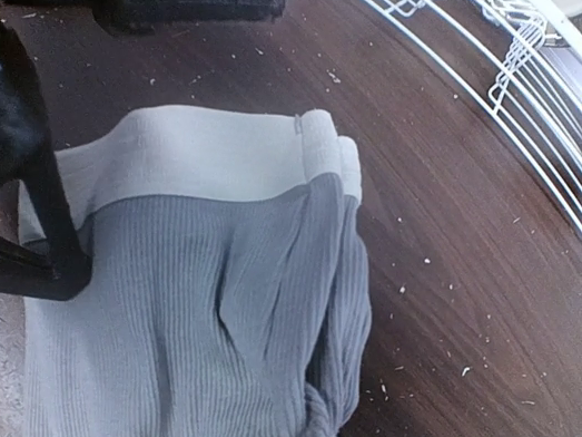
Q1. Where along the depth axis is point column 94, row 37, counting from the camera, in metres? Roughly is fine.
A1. I'd estimate 0.19 m.

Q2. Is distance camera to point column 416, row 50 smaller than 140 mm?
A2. nope

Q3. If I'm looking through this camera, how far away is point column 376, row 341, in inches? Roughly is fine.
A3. 7 in or so.

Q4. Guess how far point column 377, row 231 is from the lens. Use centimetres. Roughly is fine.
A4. It's roughly 20 cm from the lens.

